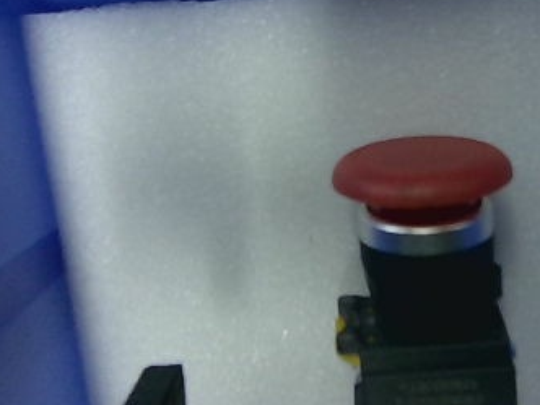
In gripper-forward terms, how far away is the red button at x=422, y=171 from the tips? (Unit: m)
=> 0.011
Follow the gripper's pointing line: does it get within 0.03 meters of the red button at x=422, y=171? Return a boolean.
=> False
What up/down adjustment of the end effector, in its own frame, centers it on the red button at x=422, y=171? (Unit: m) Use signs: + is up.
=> 0.043
